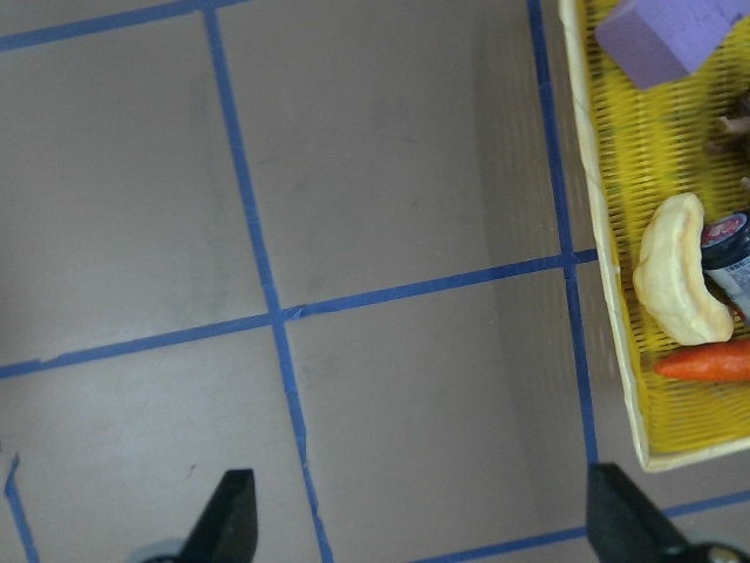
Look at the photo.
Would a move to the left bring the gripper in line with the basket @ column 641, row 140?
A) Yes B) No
B
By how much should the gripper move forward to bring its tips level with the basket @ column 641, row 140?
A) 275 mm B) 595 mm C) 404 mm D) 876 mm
A
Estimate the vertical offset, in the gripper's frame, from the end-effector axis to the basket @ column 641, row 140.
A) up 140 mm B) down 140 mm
A
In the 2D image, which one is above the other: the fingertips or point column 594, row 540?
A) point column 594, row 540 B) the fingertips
B
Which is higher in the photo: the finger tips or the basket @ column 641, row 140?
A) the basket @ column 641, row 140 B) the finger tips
A
